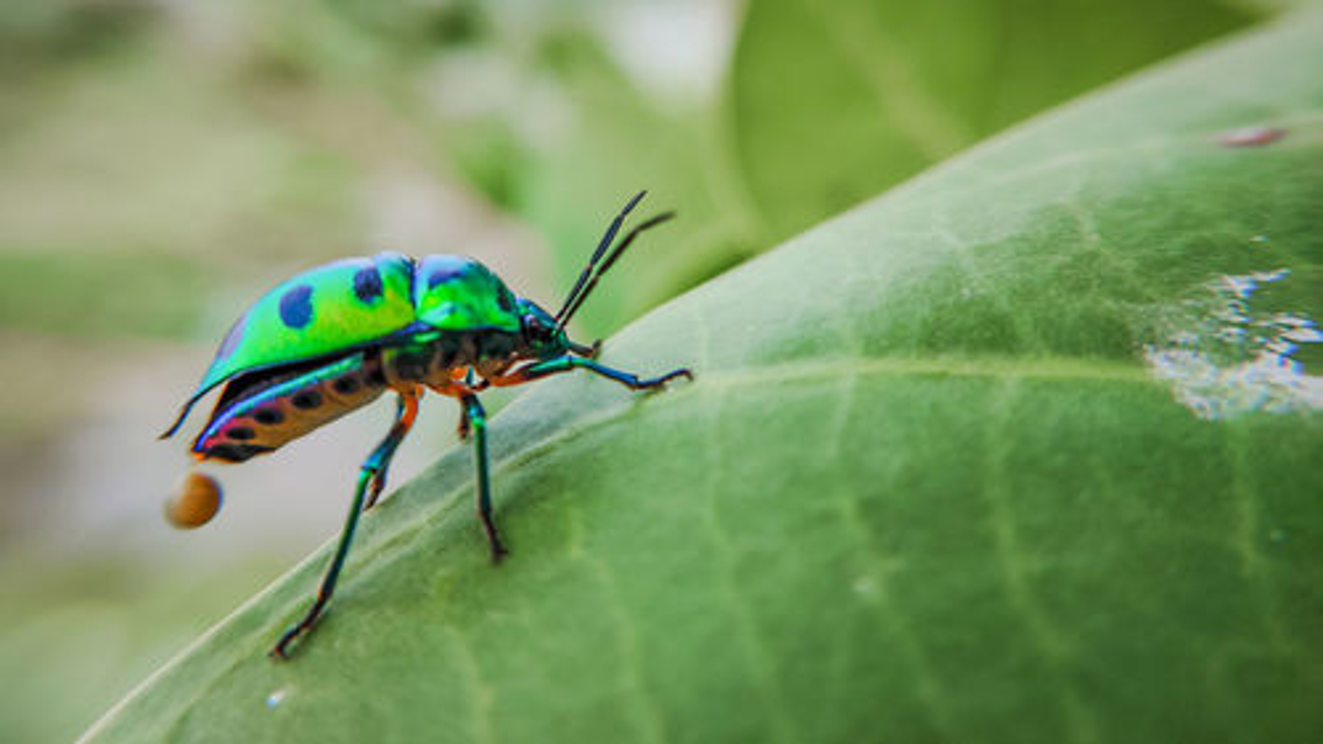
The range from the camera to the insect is 2.0 inches.
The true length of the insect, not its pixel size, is 0.8 inches.
